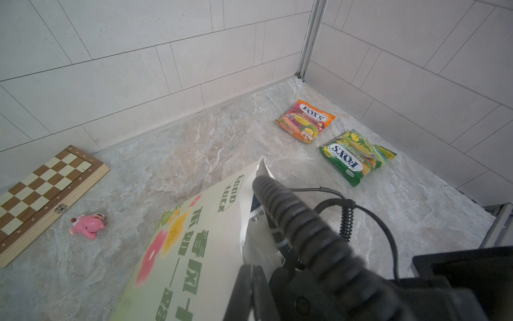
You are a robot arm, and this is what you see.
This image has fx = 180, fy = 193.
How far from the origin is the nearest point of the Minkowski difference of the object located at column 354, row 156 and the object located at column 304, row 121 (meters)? Around 0.03 metres.
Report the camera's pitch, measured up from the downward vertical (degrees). Around 39°.
